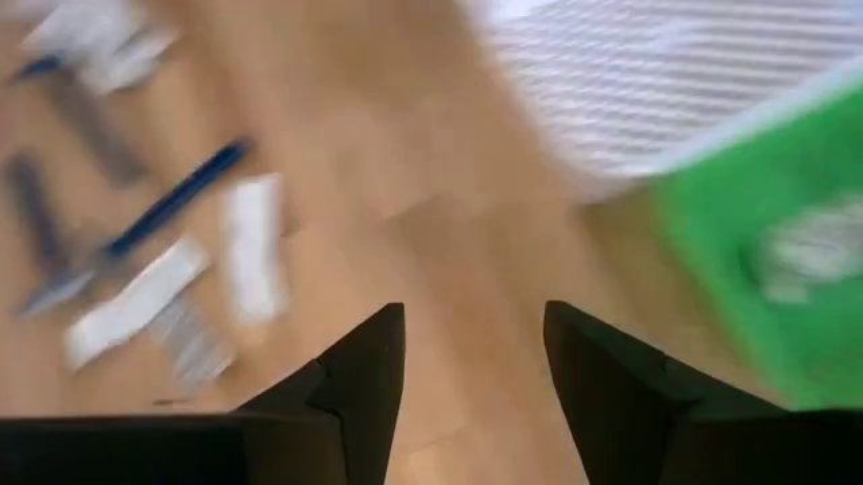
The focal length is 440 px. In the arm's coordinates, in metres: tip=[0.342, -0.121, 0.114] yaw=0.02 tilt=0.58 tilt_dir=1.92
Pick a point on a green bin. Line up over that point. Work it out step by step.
Green bin: pixel (755, 256)
Going straight down, the gripper lands at: (508, 321)
Gap right in the image ≈ 0.119 m
Gap up in the image ≈ 0.031 m
Image right, in the arm's axes = (cos(yaw), sin(yaw)) = (cos(0.02), sin(0.02)) = (1.000, 0.020)
Image up, in the arm's axes = (-sin(yaw), cos(yaw)) = (-0.020, 1.000)
Move = gap right · image right + gap up · image up = 0.119 · (1.000, 0.020) + 0.031 · (-0.020, 1.000) = (0.118, 0.033) m
Goal = tip + move = (0.342, -0.121) + (0.118, 0.033) = (0.460, -0.088) m
Distance to move = √(0.118² + 0.033²) = 0.123 m
Lined up before the move (within 0.02 m)? 0.123 ≥ 0.02, so no
